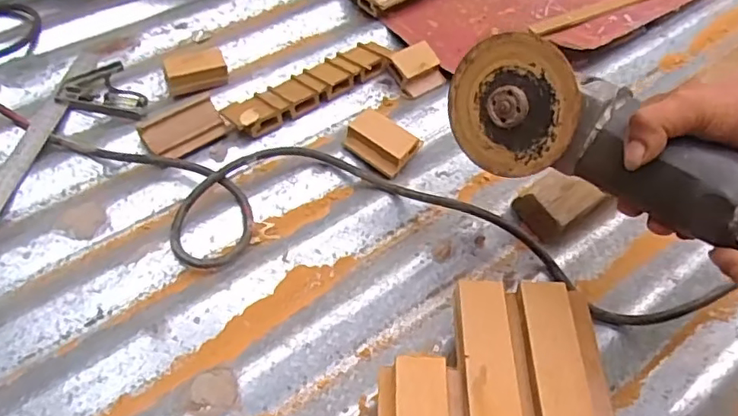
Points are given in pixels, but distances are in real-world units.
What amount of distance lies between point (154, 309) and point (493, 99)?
32.9 centimetres

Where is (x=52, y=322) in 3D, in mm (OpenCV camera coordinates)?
(-266, 96, 490)

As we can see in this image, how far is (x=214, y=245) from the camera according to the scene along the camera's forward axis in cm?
54.9

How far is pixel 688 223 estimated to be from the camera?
381mm

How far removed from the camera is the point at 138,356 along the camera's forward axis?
47.3cm

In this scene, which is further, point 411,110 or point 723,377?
point 411,110

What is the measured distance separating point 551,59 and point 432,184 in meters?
0.230

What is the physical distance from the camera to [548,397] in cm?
40.1

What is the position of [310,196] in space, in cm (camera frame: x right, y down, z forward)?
(-6.0, -1.1, 58.9)

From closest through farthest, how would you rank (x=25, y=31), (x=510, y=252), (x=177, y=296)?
(x=177, y=296) → (x=510, y=252) → (x=25, y=31)

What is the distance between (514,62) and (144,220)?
0.379 metres

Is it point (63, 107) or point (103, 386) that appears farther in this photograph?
point (63, 107)

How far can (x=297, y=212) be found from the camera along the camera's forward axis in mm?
577

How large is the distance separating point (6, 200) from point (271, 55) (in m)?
0.335

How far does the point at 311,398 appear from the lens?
47.0 cm

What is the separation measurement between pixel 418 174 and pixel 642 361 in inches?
10.50

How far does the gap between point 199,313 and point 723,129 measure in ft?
1.357

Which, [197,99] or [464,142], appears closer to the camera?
[464,142]

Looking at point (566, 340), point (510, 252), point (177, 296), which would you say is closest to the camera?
point (566, 340)

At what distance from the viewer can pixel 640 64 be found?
2.380 ft

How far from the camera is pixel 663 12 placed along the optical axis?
0.778 metres

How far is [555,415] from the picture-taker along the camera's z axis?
39.2 cm

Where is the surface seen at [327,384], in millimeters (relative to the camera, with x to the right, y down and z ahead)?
(-34, 144, 476)
